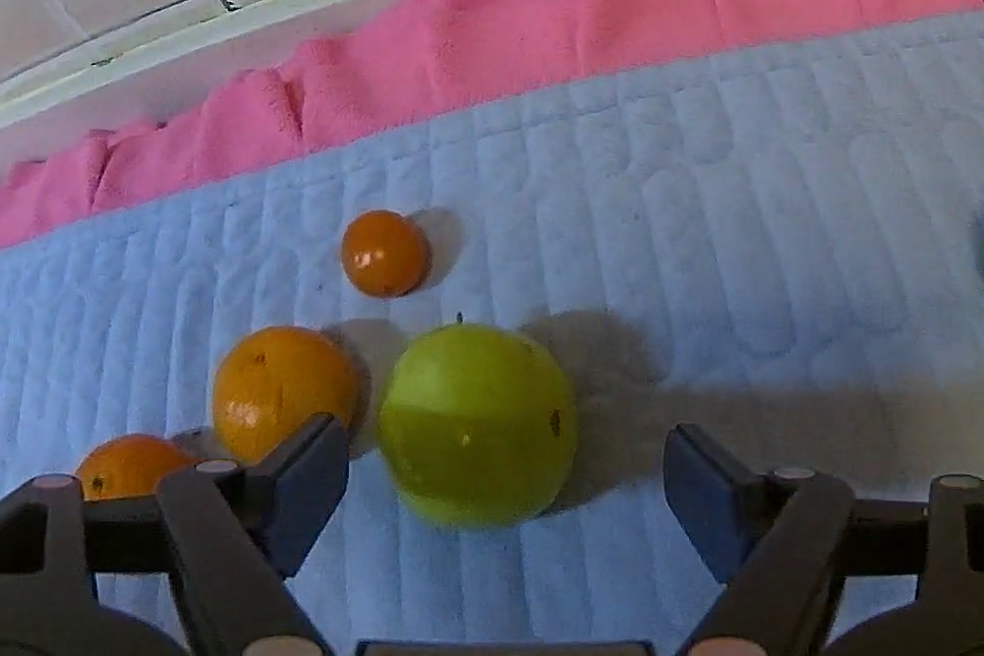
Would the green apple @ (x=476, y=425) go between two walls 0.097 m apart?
yes
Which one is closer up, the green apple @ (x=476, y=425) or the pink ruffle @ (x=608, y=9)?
the green apple
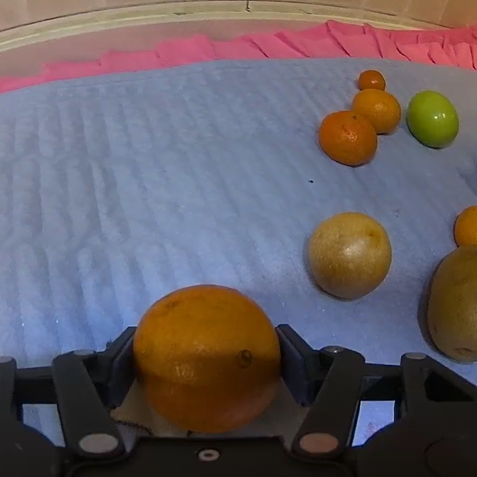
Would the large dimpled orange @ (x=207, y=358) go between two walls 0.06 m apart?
yes
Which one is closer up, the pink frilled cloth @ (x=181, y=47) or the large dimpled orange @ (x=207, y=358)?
the large dimpled orange
